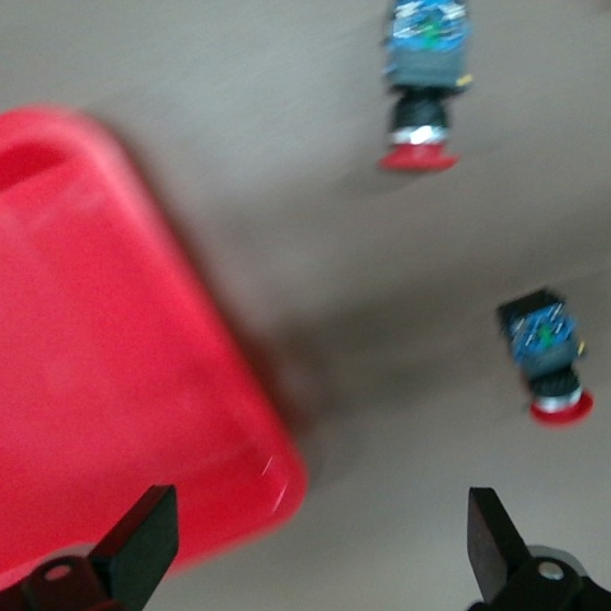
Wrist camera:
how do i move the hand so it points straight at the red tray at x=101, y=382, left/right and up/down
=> 14.2 cm to the left, 0.8 cm up
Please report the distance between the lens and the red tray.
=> 29.4 cm
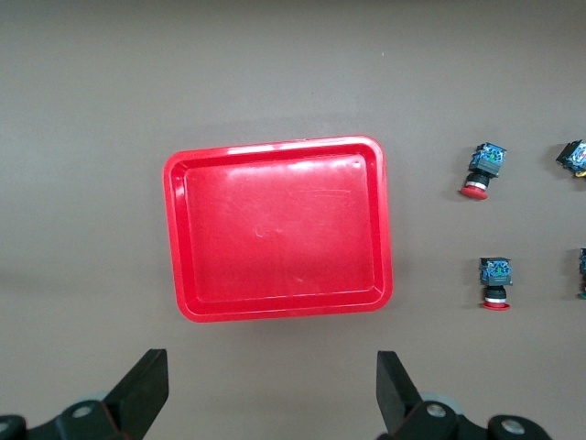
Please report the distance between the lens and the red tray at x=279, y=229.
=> 55.6 cm
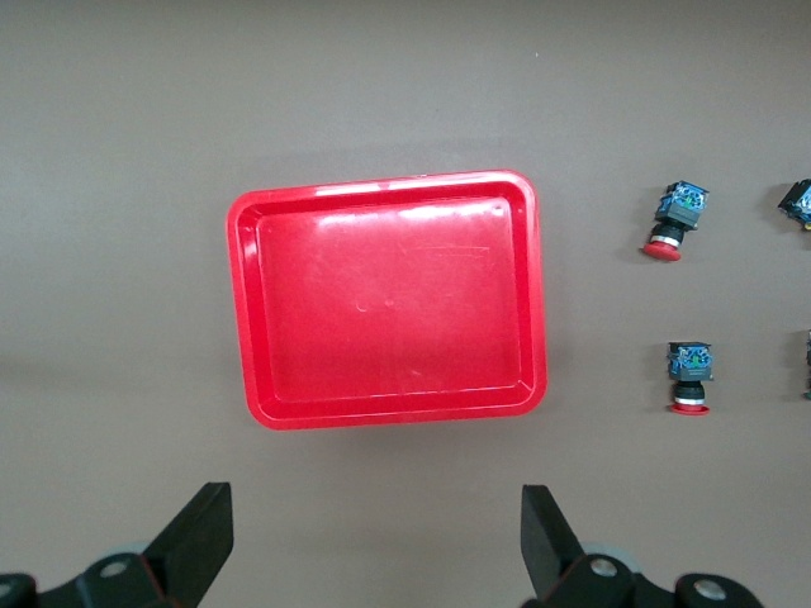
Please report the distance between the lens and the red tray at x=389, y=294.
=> 55.1 cm
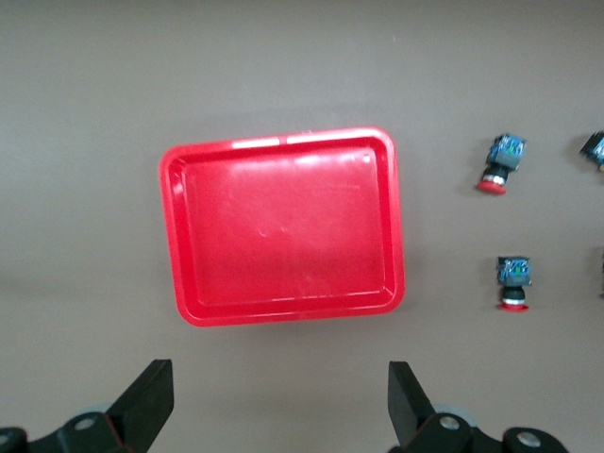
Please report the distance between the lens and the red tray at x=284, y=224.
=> 53.9 cm
